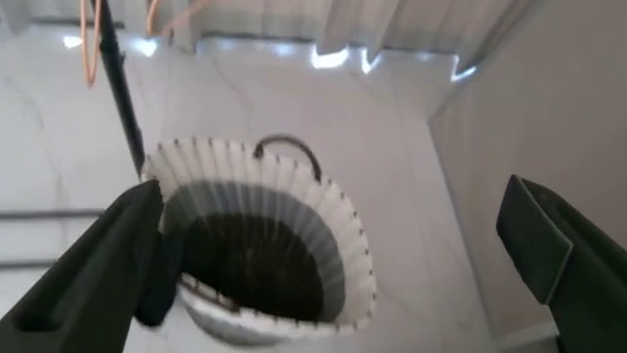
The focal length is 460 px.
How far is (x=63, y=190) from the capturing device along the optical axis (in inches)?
49.82

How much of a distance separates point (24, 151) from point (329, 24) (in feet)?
3.440

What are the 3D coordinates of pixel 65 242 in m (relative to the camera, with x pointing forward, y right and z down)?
(1.197, -0.672, 0.179)

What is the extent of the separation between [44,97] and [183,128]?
436mm

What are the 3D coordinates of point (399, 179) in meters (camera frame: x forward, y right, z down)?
(1.524, 0.285, 0.011)

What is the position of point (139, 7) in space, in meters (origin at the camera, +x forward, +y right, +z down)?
(1.441, -0.547, -0.530)

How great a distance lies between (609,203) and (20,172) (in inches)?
59.32

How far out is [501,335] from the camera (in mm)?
1298

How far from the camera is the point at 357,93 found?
1.667 meters

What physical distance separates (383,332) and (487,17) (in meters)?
1.182

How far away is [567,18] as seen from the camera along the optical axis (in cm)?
113.4

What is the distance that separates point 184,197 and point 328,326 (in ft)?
1.534

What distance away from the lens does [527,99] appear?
124.5cm

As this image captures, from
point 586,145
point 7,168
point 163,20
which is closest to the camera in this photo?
point 586,145

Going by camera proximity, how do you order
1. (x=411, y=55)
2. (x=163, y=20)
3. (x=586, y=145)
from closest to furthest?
1. (x=586, y=145)
2. (x=163, y=20)
3. (x=411, y=55)

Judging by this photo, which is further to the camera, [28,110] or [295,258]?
[28,110]

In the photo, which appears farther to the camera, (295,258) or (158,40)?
(158,40)

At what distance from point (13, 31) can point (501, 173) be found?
5.191 ft

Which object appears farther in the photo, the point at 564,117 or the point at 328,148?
the point at 328,148

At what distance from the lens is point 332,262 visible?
1.041 meters

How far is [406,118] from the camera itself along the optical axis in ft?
5.437

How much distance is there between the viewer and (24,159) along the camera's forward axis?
4.213ft

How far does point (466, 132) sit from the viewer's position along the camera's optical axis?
148.8cm
